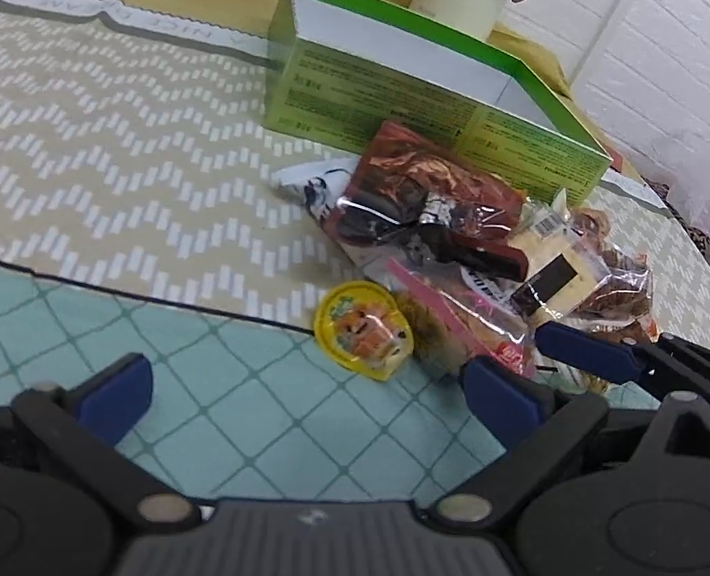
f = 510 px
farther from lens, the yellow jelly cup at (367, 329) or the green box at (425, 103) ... the green box
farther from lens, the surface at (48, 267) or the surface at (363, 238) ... the surface at (363, 238)
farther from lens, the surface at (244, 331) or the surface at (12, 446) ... the surface at (244, 331)
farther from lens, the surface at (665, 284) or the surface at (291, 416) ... the surface at (665, 284)
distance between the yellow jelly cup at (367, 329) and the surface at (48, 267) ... 142 millimetres
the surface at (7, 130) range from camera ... 227 millimetres
